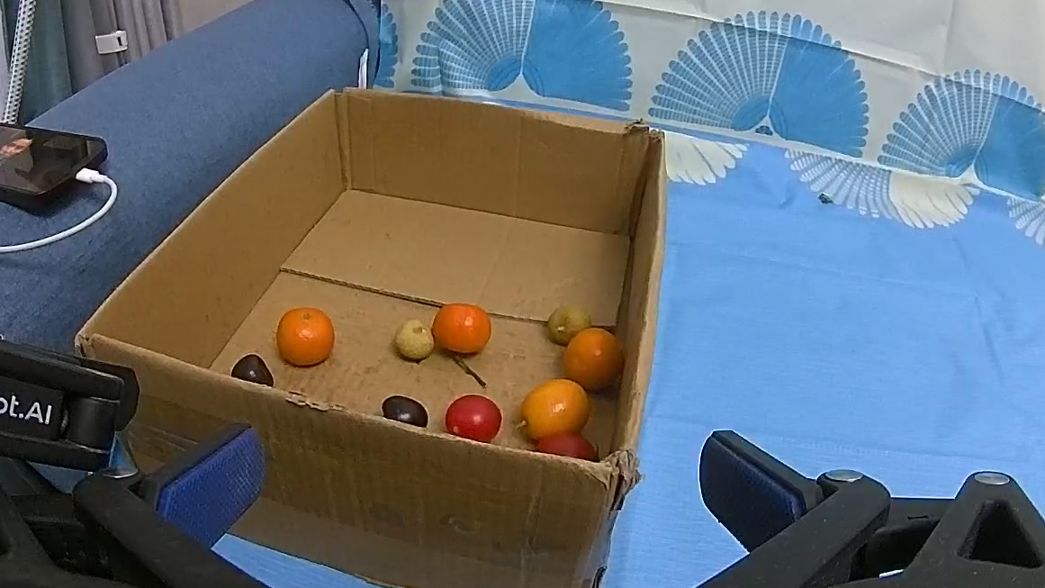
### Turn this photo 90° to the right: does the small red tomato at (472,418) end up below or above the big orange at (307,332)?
below

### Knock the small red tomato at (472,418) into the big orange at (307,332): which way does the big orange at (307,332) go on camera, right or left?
left

